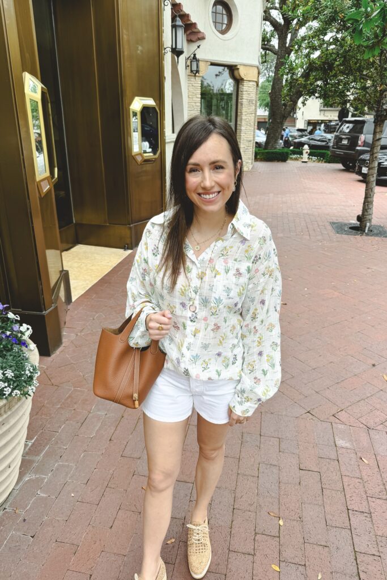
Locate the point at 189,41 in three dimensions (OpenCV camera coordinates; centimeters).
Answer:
(-13, -797, 1342)

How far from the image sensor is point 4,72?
3084 mm

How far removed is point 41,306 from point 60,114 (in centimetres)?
433

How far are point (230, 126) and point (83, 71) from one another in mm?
5864

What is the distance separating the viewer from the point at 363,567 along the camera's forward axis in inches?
84.2

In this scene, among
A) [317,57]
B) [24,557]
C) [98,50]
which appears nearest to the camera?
[24,557]

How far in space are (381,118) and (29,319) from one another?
7272 mm

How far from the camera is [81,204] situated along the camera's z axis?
7309 mm

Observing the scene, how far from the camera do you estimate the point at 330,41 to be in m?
7.82

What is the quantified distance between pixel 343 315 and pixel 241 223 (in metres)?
3.71

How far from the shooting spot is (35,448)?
286 centimetres

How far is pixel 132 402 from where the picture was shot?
5.62 ft

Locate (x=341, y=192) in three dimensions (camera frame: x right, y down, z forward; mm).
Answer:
(4873, -3208, 13758)

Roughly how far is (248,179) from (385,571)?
50.9 ft

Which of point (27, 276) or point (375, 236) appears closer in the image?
point (27, 276)

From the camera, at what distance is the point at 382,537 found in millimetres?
2285

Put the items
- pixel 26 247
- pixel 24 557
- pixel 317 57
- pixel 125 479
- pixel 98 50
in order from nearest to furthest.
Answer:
pixel 24 557, pixel 125 479, pixel 26 247, pixel 98 50, pixel 317 57

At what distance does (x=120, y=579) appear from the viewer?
205 cm

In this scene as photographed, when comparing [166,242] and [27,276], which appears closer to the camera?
[166,242]

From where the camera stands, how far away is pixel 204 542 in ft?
7.03

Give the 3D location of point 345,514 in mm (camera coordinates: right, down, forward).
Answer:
(877, 1298, 2422)

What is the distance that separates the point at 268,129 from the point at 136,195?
19694 mm

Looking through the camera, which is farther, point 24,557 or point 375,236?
point 375,236
